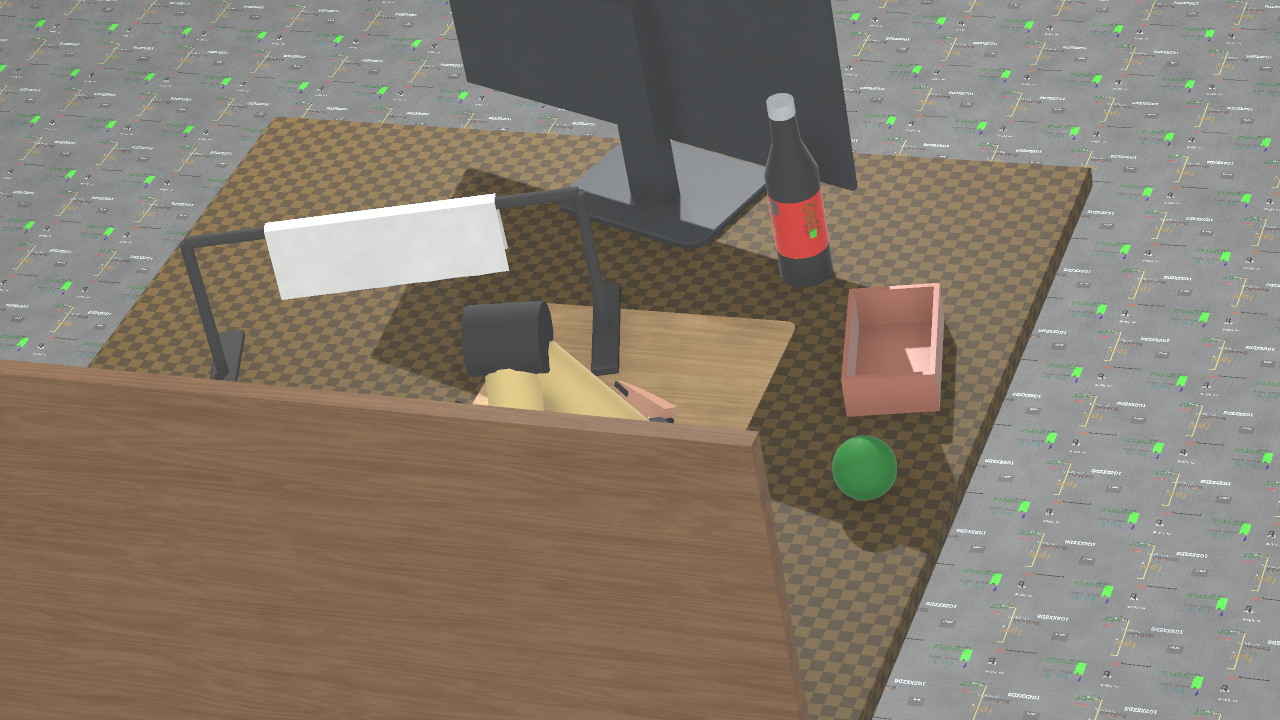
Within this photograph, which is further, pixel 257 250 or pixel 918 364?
pixel 257 250

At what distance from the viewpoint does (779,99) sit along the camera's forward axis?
11.866 ft

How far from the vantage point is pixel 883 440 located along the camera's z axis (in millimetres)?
3486

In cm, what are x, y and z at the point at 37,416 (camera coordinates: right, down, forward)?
(-55.2, 5.2, 304.0)

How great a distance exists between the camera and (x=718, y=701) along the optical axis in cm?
296.6

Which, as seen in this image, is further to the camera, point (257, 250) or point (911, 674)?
point (911, 674)

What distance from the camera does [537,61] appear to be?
3.926 m

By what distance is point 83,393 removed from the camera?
3000mm

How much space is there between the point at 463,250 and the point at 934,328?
1.716 ft

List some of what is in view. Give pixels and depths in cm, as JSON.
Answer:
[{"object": "monitor", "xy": [670, 94], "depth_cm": 381.1}, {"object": "bottle", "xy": [795, 200], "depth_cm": 365.7}]

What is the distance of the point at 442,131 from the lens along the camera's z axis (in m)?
4.114

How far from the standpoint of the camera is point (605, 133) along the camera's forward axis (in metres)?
5.629

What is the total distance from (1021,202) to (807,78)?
0.316 metres

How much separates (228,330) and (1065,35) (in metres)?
2.229

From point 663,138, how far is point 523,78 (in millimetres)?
218

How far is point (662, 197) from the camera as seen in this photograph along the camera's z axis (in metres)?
3.883

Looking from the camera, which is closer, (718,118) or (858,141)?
(718,118)

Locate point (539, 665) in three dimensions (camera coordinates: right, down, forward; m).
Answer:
(-0.091, 0.278, 3.017)
